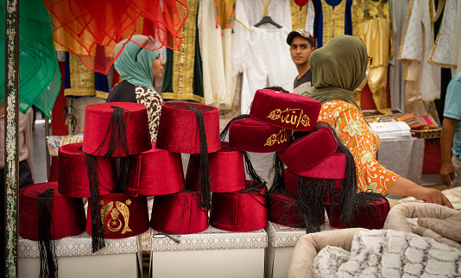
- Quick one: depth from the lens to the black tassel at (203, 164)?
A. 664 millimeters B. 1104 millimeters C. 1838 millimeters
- C.
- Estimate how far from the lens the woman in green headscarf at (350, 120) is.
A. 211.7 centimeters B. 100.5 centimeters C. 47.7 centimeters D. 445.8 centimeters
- A.
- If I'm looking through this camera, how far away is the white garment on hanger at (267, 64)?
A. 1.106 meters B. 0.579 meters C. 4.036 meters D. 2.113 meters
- C.
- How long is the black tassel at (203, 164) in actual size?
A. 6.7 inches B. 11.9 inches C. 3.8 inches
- B.
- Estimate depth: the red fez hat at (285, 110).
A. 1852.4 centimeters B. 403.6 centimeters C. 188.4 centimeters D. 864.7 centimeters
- C.
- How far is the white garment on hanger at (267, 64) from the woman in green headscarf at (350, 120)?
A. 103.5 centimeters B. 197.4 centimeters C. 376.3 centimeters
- B.
